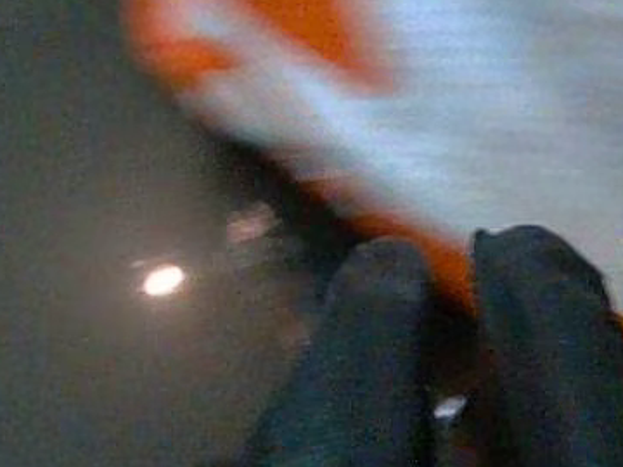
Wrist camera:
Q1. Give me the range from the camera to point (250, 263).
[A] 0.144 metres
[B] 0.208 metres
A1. B

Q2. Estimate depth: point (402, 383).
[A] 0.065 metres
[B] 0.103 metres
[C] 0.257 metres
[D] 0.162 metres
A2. A

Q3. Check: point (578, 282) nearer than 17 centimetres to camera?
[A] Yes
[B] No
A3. A

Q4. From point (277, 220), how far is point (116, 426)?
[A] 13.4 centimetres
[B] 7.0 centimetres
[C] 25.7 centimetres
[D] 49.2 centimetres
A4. B

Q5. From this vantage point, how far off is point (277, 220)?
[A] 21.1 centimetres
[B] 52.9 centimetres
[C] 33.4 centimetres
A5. A

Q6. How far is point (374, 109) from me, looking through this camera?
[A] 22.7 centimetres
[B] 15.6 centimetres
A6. B

